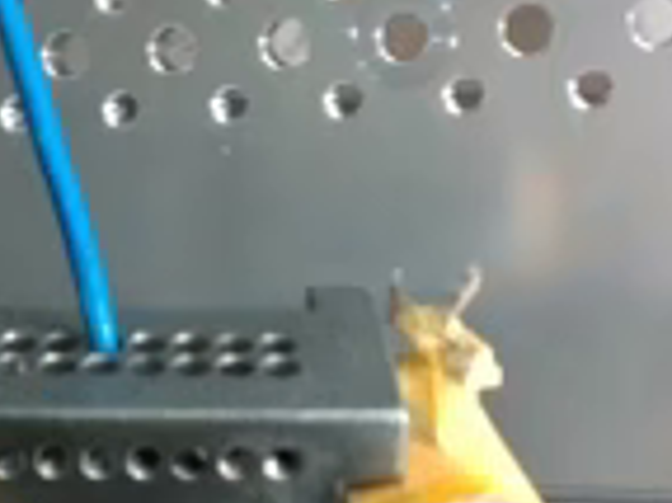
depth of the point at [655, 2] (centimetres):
23.6
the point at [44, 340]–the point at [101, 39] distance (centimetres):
13.4
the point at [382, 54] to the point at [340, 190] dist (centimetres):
2.4
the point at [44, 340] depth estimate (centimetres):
12.3
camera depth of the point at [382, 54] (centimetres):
24.3
